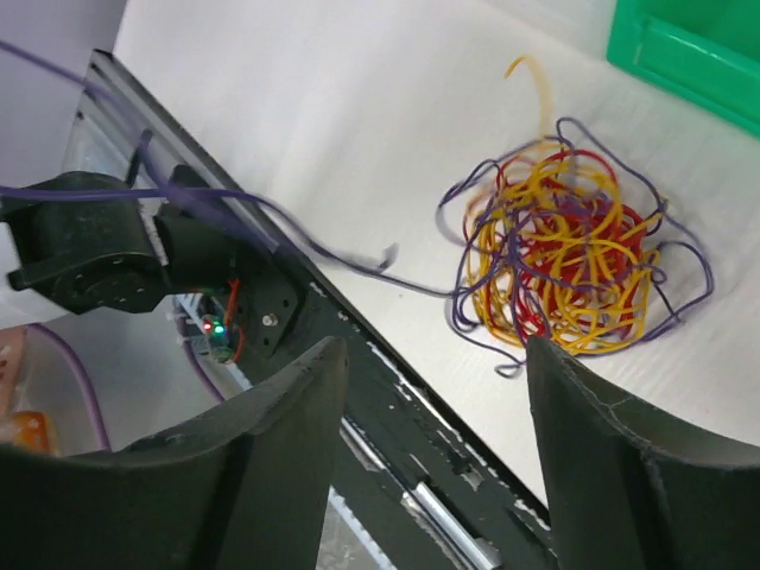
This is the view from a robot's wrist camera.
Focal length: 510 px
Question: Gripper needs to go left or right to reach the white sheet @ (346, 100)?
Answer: I'd say left.

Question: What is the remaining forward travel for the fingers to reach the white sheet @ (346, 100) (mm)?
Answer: Still 254 mm.

